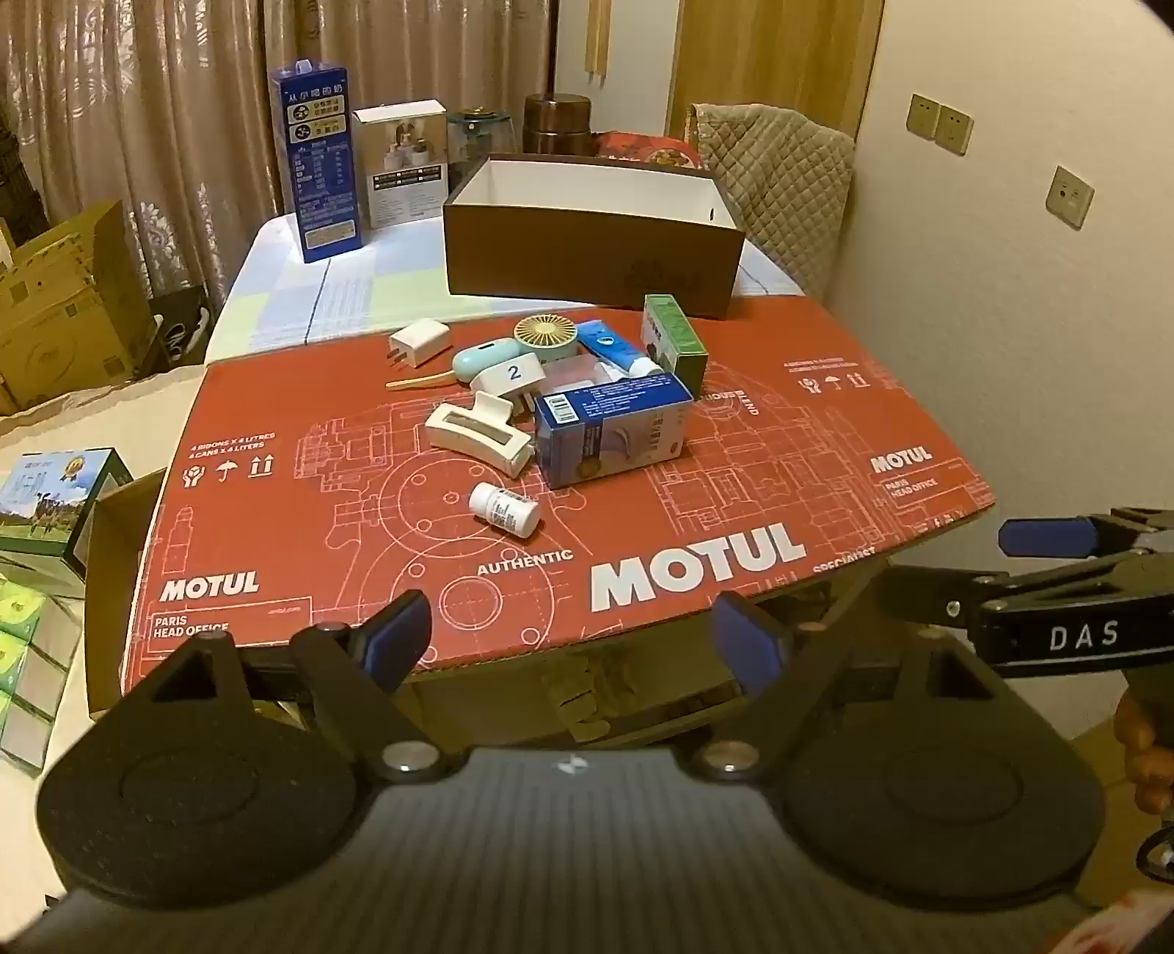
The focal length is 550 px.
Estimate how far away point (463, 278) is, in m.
0.617
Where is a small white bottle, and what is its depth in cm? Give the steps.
Location: (511, 511)
Endpoints: (472, 492), (536, 524)
Apparent size = √((536 - 472)² + (524 - 492)²) = 72 px
Physical size ≈ 5.3 cm
Depth = focal length · physical size / apparent size = 550 · 5.3 / 72 = 40.5 cm
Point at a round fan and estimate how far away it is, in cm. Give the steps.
Location: (548, 336)
Endpoints: (517, 340), (576, 333)
Apparent size = √((576 - 517)² + (340 - 333)²) = 59 px
Physical size ≈ 5.9 cm
Depth = focal length · physical size / apparent size = 550 · 5.9 / 59 = 55.0 cm
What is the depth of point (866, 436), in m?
0.499
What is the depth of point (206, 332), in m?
1.425
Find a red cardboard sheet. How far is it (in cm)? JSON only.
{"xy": [307, 501], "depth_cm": 40.4}
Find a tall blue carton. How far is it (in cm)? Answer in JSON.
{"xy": [307, 94], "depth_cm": 51.6}
